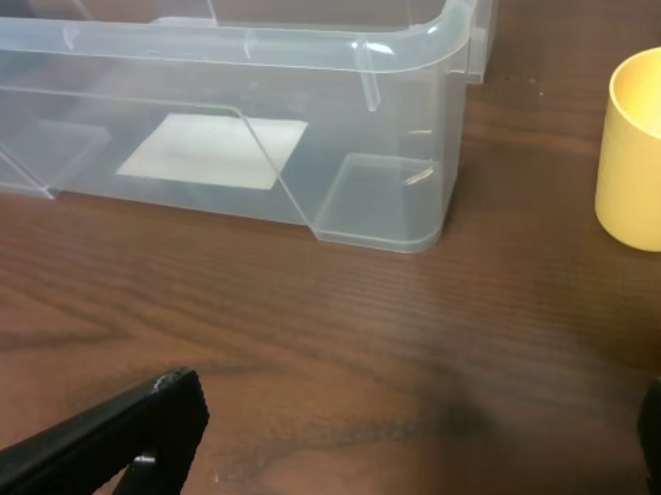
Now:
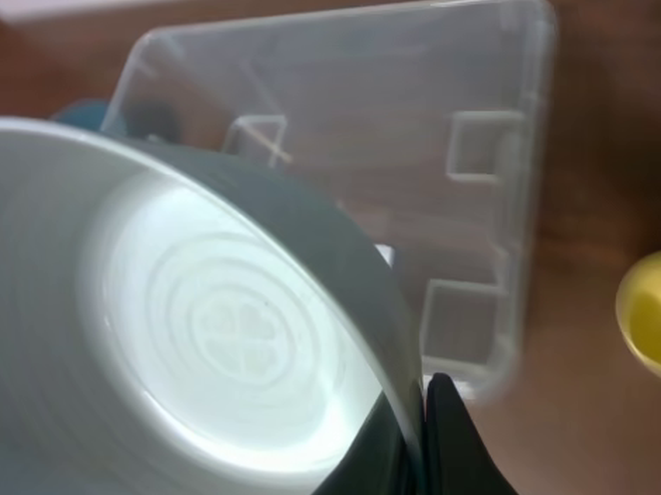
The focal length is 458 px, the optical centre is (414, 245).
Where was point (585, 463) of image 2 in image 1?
[540, 369]
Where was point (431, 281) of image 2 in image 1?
[347, 155]
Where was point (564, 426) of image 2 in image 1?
[510, 319]
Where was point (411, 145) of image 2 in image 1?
hidden
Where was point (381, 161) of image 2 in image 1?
hidden
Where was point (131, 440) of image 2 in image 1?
out of view
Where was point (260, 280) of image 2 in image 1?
out of view
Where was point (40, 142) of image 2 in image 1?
out of view
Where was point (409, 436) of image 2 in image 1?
on the gripper
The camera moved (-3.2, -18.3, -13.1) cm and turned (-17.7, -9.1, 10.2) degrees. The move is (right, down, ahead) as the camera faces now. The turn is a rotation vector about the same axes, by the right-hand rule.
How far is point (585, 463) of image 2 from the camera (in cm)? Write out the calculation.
Same point in image 1: (540, 369)
Lens distortion: small
Without the rotation = (540, 369) rotated by (17.7, 9.1, -10.2) degrees = (626, 197)
Disparity in y = 197 - 463 = -266 px
Pixels from centre = 197 - 245 = -48 px
Depth = (focal length * move down - pixels from centre * move ahead) / disparity = (458 * (-18.3) - (-48) * (-13.1)) / (-266) = (-8381.4 - 628.8) / (-266) = -9010.2 / (-266) = 33.9 cm
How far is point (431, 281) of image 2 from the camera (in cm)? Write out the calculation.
Same point in image 1: (347, 155)
Lens distortion: small
Without the rotation = (347, 155) rotated by (17.7, 9.1, -10.2) degrees = (387, 5)
Disparity in y = 5 - 281 = -276 px
Pixels from centre = 5 - 245 = -240 px
Depth = (focal length * move down - pixels from centre * move ahead) / disparity = (458 * (-18.3) - (-240) * (-13.1)) / (-276) = (-8381.4 - 3144) / (-276) = -11525.4 / (-276) = 41.8 cm
